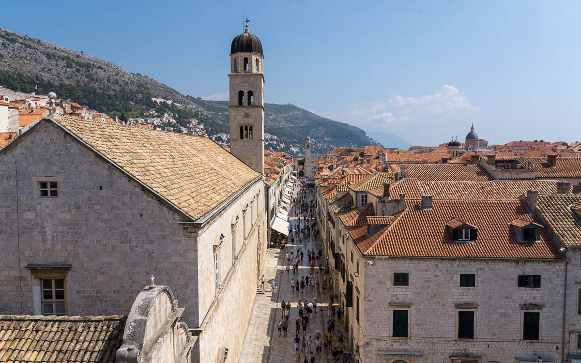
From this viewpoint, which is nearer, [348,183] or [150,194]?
[150,194]

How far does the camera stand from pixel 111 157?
13562 mm

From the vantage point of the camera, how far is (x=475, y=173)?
44.2 metres

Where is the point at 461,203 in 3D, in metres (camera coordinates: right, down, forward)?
(9.71, 1.25, 23.84)

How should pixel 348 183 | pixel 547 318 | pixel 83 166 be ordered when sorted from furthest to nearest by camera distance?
pixel 348 183 → pixel 547 318 → pixel 83 166

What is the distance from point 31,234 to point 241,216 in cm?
1226

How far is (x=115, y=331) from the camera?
31.4 feet

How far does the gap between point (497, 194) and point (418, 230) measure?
34.8 feet

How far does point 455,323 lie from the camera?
20.3 metres

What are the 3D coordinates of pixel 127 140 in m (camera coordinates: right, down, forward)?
(-6.51, -1.63, 16.70)

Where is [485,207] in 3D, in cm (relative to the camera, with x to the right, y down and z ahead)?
(1094, 145, 2347)

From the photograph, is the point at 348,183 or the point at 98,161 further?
the point at 348,183

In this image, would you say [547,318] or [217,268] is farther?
[547,318]

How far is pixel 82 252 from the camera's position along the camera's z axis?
13461 mm

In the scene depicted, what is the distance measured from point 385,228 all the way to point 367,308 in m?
4.37

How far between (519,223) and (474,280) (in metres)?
4.02

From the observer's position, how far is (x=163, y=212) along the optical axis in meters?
13.4

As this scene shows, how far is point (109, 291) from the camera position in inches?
530

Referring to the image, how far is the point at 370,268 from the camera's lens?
2052cm

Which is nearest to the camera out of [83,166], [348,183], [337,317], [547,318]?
[83,166]

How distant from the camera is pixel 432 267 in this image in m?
20.3

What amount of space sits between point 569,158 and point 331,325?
136 ft

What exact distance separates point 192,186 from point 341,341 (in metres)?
14.5
